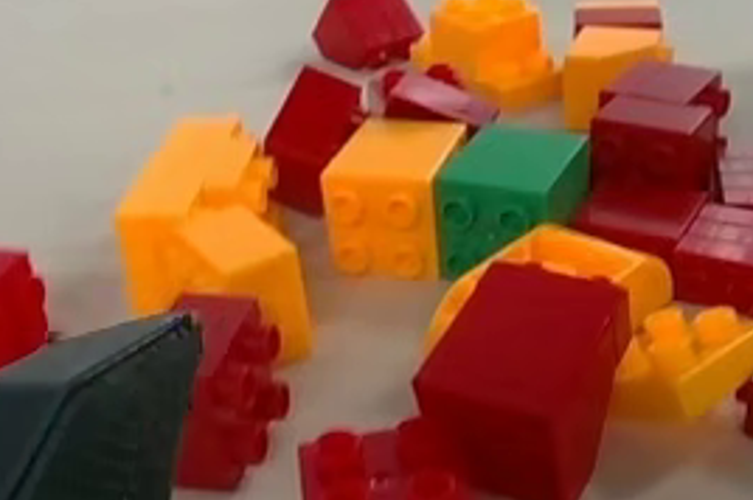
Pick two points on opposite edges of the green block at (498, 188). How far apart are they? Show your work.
True size: about 4.8 cm
Edges: (437, 219), (588, 144)
Apparent size = sqrt((588 - 437)^2 + (219 - 144)^2) = 169 px
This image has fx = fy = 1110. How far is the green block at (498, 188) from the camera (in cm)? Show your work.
Depth = focal length * true size / apparent size = 1110 * 4.8 / 169 = 31.5 cm
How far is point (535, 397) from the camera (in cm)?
21.5
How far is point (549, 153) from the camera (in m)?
0.307
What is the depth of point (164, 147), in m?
0.319
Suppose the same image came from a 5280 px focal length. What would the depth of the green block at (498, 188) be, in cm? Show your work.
Depth = focal length * true size / apparent size = 5280 * 4.8 / 169 = 150.0 cm
